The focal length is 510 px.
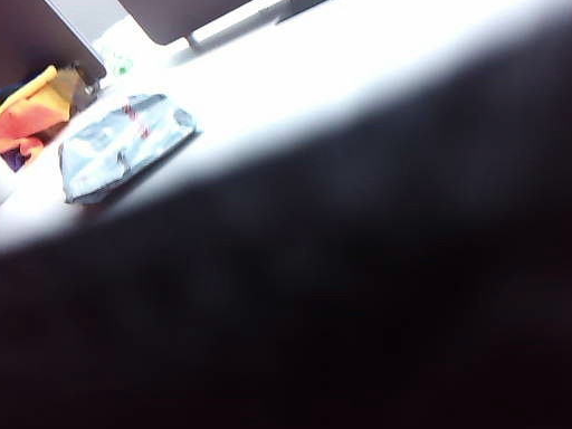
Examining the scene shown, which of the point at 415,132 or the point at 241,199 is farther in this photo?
the point at 241,199

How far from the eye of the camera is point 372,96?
0.52m

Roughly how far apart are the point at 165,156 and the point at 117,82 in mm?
712

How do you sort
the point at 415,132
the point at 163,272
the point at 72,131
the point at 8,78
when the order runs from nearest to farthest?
the point at 415,132
the point at 163,272
the point at 72,131
the point at 8,78

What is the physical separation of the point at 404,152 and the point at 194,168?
314 millimetres

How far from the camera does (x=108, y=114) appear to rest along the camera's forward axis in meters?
0.83

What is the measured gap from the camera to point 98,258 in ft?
2.07

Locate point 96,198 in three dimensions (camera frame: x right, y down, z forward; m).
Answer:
(-0.264, -0.023, 0.719)

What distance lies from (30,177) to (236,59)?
55.6cm

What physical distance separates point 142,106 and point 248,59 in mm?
191

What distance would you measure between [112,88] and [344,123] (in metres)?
0.97

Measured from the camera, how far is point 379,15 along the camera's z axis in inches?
26.39

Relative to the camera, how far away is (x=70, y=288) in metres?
0.65

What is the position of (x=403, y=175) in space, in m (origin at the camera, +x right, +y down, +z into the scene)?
(0.095, -0.031, 0.407)

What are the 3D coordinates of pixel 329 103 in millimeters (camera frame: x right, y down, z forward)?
(48, -125, 568)

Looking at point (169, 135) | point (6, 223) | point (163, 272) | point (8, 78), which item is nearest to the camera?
point (163, 272)

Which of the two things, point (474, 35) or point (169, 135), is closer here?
point (474, 35)

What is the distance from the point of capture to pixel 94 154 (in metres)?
0.77

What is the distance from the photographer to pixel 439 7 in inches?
22.94

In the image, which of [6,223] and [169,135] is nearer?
[169,135]

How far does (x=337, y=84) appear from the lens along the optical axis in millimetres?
588

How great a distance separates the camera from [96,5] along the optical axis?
2822mm

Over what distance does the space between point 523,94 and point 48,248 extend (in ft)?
2.08
